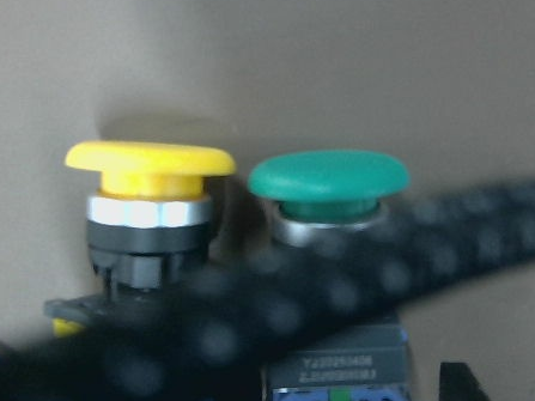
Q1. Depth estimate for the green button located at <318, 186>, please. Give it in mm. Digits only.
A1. 129

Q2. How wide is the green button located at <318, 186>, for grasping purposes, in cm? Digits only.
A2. 1.8

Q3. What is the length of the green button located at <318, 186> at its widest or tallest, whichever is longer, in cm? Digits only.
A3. 3.8

